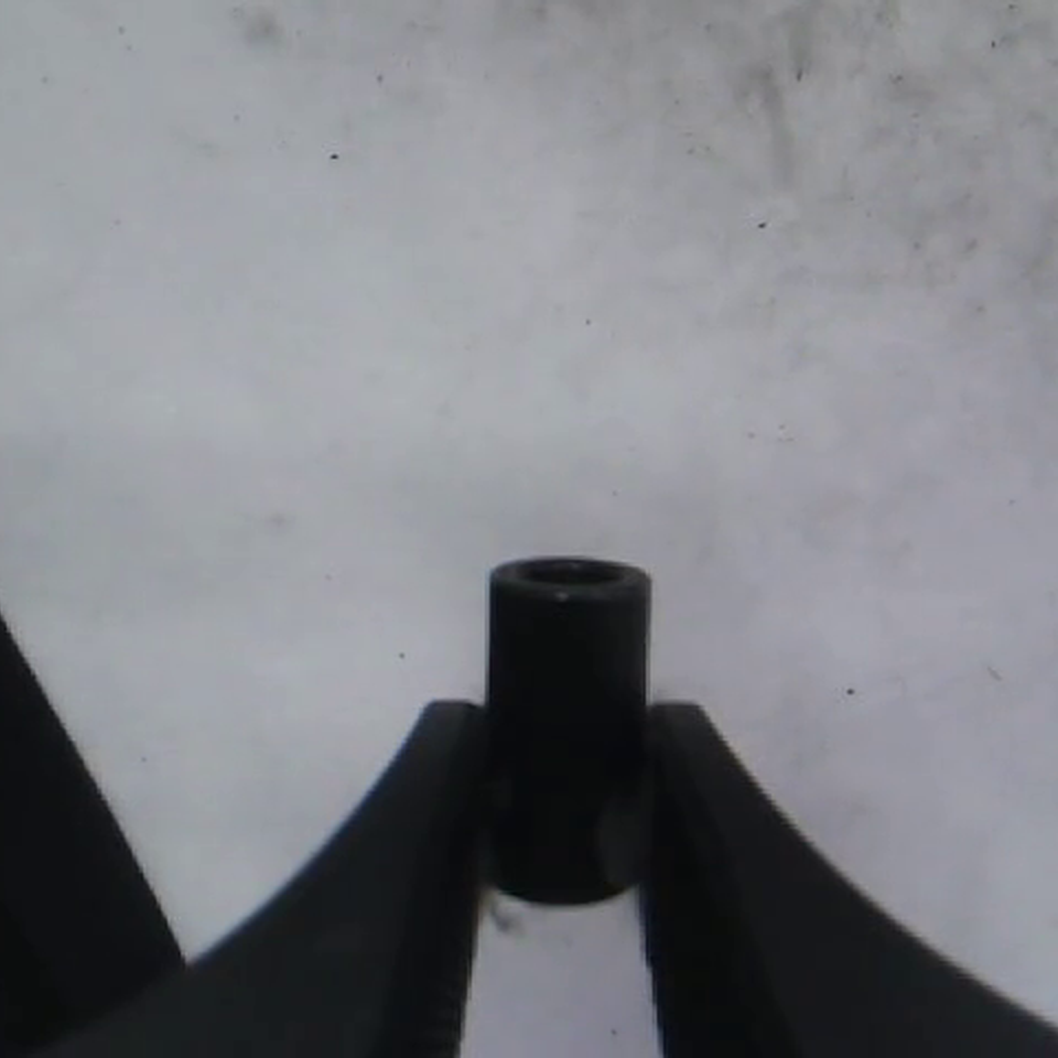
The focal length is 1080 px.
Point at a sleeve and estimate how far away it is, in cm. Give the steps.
Pixel: (569, 640)
Edges: (565, 905), (569, 559)
Apparent size = √((569 − 565)² + (905 − 559)²) = 346 px
Real size ≈ 3.7 cm
Distance from the camera = focal length × real size / apparent size = 1080 × 3.7 / 346 = 11.5 cm
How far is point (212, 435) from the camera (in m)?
0.270
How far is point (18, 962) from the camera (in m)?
0.267
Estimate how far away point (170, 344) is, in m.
0.268
